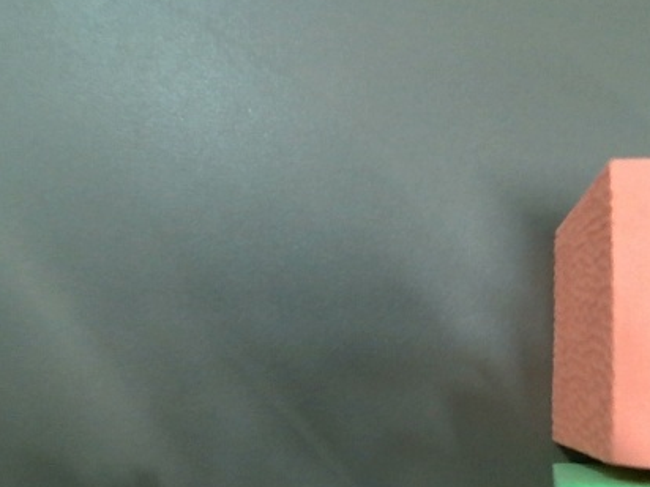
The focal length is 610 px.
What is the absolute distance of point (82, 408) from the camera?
19.1cm

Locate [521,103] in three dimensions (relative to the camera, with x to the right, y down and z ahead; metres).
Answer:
(0.059, -0.042, 0.188)

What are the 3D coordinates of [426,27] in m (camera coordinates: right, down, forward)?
(0.032, -0.068, 0.200)

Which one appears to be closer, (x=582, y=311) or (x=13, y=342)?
(x=582, y=311)

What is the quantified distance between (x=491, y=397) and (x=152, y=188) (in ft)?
0.414

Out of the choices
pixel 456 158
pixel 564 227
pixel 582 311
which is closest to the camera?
pixel 582 311

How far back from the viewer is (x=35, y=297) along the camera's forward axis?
20.3 cm

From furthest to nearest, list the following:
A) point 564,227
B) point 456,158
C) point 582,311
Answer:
point 456,158 → point 564,227 → point 582,311

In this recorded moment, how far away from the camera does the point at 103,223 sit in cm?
20.5

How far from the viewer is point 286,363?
0.182 m

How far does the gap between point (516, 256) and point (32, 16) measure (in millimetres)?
192

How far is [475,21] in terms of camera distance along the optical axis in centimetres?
19.7

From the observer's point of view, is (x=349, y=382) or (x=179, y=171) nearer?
(x=349, y=382)

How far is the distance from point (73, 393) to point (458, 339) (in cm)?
12.2

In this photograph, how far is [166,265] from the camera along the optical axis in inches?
7.77

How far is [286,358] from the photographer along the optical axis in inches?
7.19

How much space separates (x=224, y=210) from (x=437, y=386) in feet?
0.284

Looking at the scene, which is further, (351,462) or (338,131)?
(338,131)

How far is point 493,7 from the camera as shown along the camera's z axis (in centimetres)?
19.7

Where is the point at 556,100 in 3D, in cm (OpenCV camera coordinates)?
(6.9, -4.3, 18.6)

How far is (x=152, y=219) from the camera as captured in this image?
7.96 inches

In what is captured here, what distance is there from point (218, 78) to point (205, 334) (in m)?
0.086
